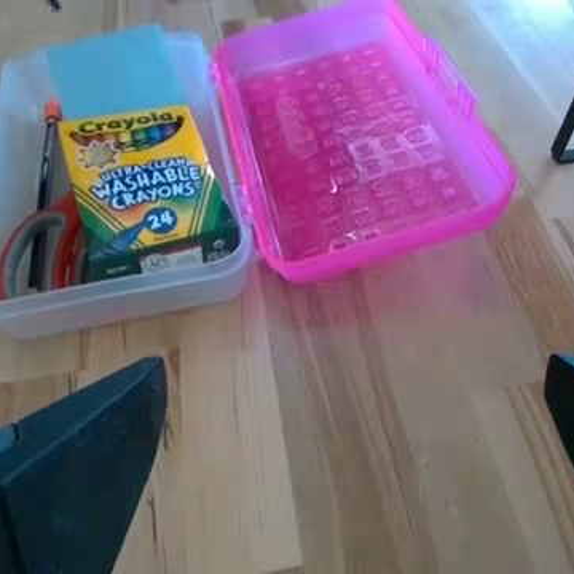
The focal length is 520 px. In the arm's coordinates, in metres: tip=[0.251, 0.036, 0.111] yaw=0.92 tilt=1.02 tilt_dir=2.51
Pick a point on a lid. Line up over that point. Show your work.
Lid: pixel (377, 172)
Going straight down, the gripper lands at: (347, 527)
Error right in the image ≈ 0.026 m
Error up in the image ≈ 0.204 m
Image right, in the arm's axes = (cos(yaw), sin(yaw)) = (cos(0.92), sin(0.92)) = (0.606, 0.796)
Image up, in the arm's axes = (-sin(yaw), cos(yaw)) = (-0.796, 0.606)
Move = error right × image right + error up × image up = 0.026 × (0.606, 0.796) + 0.204 × (-0.796, 0.606) = (-0.147, 0.144) m
Goal = tip + move = (0.251, 0.036) + (-0.147, 0.144) = (0.104, 0.180) m
Length of the move = √((-0.147)² + 0.144²) = 0.206 m
Lined up to begin with (within 0.02 m)? 0.206 ≥ 0.02, so no
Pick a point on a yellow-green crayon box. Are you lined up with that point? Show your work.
Yellow-green crayon box: pixel (157, 217)
Going straight down, the gripper lands at: (347, 527)
Error right in the image ≈ -0.089 m
Error up in the image ≈ 0.130 m
Image right, in the arm's axes = (cos(yaw), sin(yaw)) = (cos(0.92), sin(0.92)) = (0.606, 0.796)
Image up, in the arm's axes = (-sin(yaw), cos(yaw)) = (-0.796, 0.606)
Move = error right × image right + error up × image up = -0.089 × (0.606, 0.796) + 0.130 × (-0.796, 0.606) = (-0.157, 0.008) m
Goal = tip + move = (0.251, 0.036) + (-0.157, 0.008) = (0.094, 0.044) m
Length of the move = √((-0.157)² + 0.008²) = 0.157 m
Lined up (within 0.02 m)? 0.157 ≥ 0.02, so no
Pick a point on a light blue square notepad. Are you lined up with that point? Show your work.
Light blue square notepad: pixel (110, 69)
Going straight down, the gripper lands at: (347, 527)
Error right in the image ≈ -0.133 m
Error up in the image ≈ 0.238 m
Image right, in the arm's axes = (cos(yaw), sin(yaw)) = (cos(0.92), sin(0.92)) = (0.606, 0.796)
Image up, in the arm's axes = (-sin(yaw), cos(yaw)) = (-0.796, 0.606)
Move = error right × image right + error up × image up = -0.133 × (0.606, 0.796) + 0.238 × (-0.796, 0.606) = (-0.270, 0.038) m
Goal = tip + move = (0.251, 0.036) + (-0.270, 0.038) = (-0.019, 0.074) m
Length of the move = √((-0.270)² + 0.038²) = 0.273 m
Lined up (within 0.02 m)? 0.273 ≥ 0.02, so no
